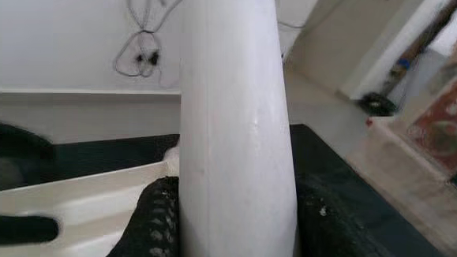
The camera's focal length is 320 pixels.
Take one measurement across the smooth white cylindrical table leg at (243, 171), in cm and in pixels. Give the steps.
True span ≈ 2.8 cm
Endpoints: (180, 171), (293, 171)
Span in pixels = 293 − 180 = 113 px
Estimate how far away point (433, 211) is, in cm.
84.8
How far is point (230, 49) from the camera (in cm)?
8.4
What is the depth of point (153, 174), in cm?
35.4
